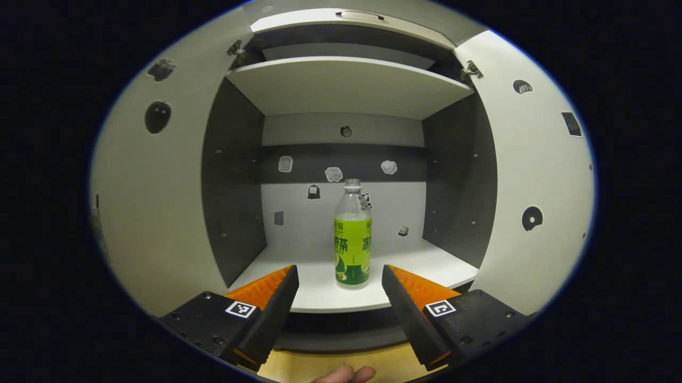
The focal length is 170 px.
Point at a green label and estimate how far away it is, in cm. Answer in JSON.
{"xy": [351, 230], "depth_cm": 24.0}
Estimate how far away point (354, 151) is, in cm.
44.8
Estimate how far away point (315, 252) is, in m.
0.422
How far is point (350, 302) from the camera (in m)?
0.219
